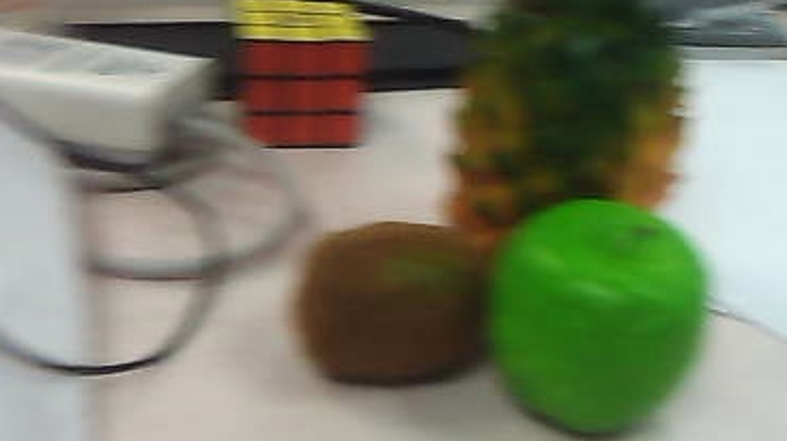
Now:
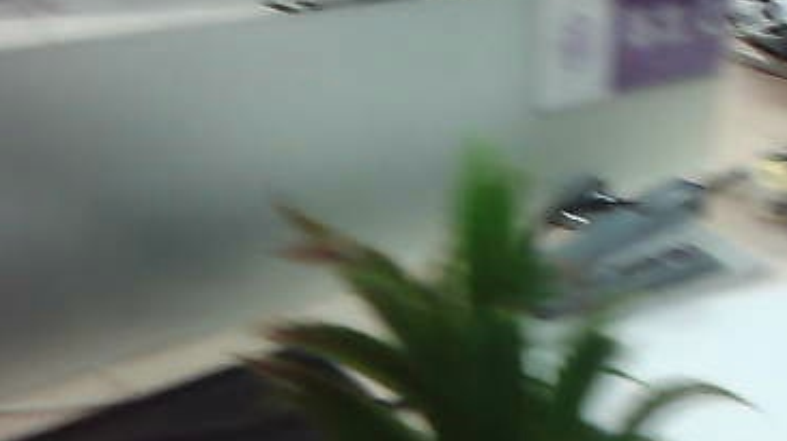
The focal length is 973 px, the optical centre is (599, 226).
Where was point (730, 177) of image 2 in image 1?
out of view
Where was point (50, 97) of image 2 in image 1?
out of view
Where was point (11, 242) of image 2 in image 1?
out of view
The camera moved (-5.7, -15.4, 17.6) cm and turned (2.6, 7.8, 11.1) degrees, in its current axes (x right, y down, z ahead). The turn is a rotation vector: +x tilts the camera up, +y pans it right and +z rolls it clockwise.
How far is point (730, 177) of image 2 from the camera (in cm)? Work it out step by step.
Match in image 1: out of view, so can't triangulate
Estimated depth ~ 74.9 cm
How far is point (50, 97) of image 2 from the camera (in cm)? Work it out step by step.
Match in image 1: out of view, so can't triangulate
Estimated depth ~ 43.6 cm
